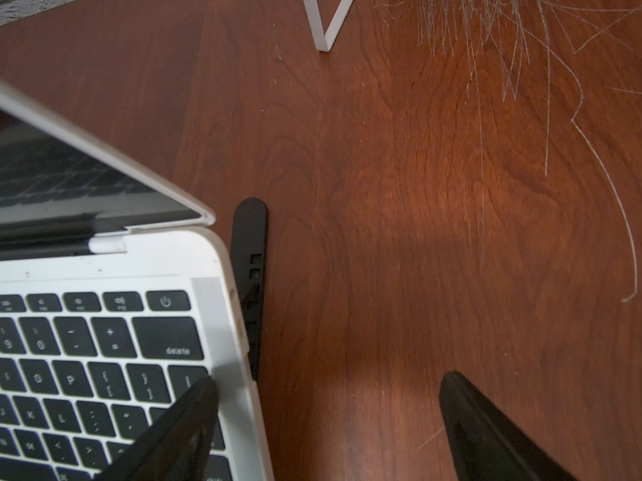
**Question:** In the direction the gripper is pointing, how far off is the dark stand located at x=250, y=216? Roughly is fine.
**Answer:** In the pointing direction, the distance still to close between the jaws and the dark stand located at x=250, y=216 is 145 millimetres.

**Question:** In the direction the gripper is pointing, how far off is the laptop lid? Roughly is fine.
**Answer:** In the pointing direction, the distance still to close between the jaws and the laptop lid is 10 millimetres.

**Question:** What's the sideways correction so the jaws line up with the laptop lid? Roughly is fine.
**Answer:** The left-right offset of the laptop lid with respect to the end effector is 81 millimetres left.

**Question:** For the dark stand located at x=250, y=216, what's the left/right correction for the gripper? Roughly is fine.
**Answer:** The sideways correction needed to align the end effector with the dark stand located at x=250, y=216 is 70 millimetres left.

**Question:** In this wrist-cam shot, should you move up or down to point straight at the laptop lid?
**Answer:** Per the wrist feed, pointing the jaws at the laptop lid needs a move up.

